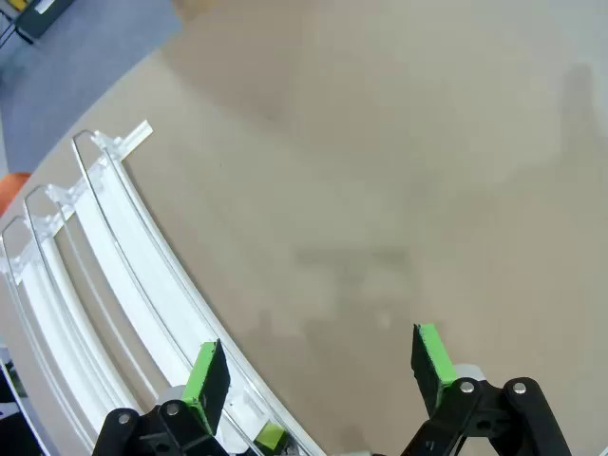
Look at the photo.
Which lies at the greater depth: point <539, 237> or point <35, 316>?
Point <35, 316>.
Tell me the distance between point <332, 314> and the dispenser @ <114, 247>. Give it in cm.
19.6 cm.
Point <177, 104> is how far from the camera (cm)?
27.9 cm.
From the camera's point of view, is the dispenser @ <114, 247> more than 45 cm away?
No.
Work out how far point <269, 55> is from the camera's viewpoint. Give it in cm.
27.3 cm.
